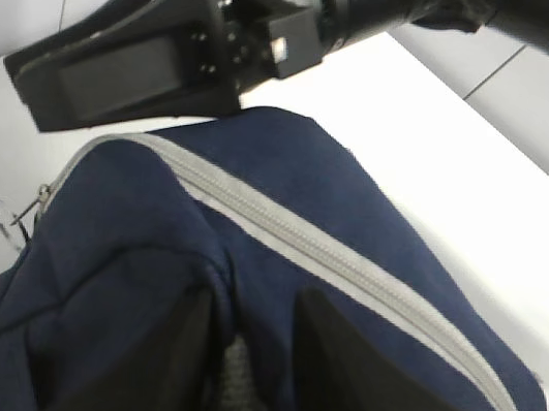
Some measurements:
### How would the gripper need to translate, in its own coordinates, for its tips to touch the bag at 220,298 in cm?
0.8cm to the left, then 1.4cm up, then 0.6cm back

